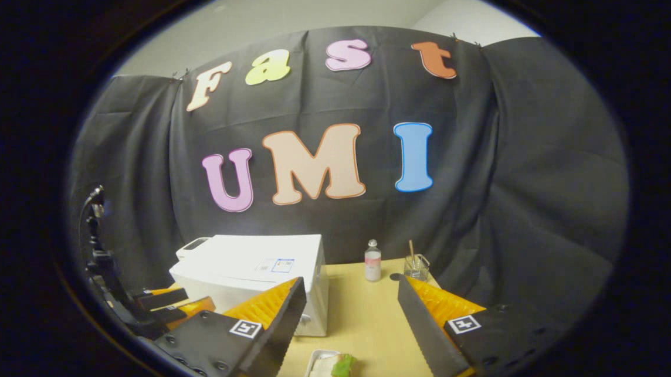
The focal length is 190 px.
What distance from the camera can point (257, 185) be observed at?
2.330ft

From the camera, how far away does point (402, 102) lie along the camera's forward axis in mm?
616

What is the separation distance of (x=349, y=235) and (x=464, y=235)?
56.4 centimetres

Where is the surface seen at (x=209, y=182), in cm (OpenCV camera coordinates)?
(-58.5, -4.5, 72.0)

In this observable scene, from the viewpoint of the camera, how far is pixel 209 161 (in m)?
0.70

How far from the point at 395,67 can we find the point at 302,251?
84.2 cm

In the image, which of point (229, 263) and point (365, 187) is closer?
point (229, 263)

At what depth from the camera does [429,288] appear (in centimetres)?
10.3

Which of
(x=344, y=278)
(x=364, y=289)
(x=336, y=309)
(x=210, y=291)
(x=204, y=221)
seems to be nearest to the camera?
(x=210, y=291)

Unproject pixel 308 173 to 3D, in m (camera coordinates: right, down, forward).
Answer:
(-0.100, -0.062, 0.682)

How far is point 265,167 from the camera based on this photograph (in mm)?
692

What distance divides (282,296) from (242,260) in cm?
40.9

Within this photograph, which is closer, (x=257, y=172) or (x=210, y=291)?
(x=210, y=291)

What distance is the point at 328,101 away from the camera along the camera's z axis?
0.63m

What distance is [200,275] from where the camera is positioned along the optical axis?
336mm

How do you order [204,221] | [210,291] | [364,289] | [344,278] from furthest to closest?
[204,221], [344,278], [364,289], [210,291]

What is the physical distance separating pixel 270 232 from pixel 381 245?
479mm

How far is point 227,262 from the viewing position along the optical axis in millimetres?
410

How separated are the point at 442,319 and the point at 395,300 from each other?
55.7cm

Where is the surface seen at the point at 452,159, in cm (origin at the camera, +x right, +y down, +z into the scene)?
(47.0, -14.2, 64.6)

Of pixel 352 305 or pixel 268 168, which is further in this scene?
pixel 268 168

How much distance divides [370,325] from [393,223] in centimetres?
45.6

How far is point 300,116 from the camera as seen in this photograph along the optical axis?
25.38 inches
